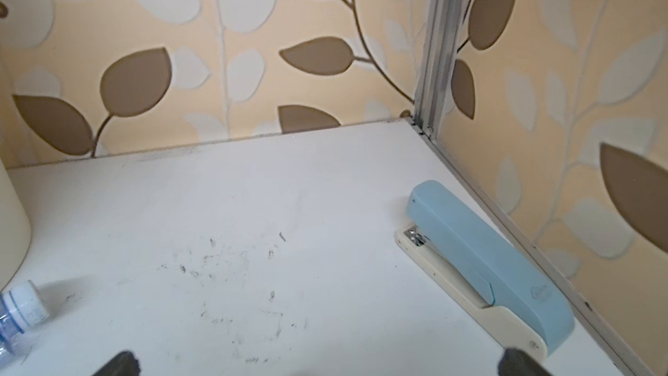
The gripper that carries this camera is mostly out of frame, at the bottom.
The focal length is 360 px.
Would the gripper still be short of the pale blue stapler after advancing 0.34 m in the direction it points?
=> no
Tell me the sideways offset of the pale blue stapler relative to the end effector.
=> 0.130 m right
